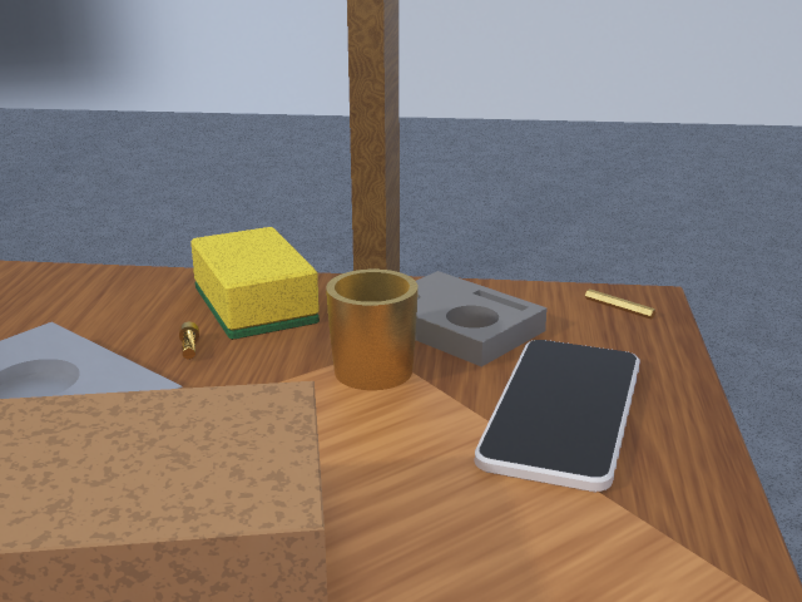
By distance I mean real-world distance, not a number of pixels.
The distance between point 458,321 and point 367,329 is 10.4 cm.
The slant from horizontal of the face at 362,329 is 88 degrees.
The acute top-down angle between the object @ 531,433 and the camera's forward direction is 19 degrees.
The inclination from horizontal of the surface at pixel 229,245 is 0 degrees.
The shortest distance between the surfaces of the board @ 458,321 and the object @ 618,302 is 5.9 cm.
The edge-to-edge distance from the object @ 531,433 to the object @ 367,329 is 5.7 cm.
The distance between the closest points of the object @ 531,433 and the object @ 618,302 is 6.7 cm.
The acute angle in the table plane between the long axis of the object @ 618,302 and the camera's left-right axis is 42 degrees.
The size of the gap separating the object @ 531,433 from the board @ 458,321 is 1.0 cm.
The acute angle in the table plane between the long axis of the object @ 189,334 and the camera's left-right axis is 79 degrees.
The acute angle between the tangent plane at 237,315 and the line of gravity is 0 degrees.
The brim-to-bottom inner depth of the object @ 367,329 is 5.1 cm.
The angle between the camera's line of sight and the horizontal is 24 degrees.
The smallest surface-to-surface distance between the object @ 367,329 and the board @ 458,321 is 2.4 cm.
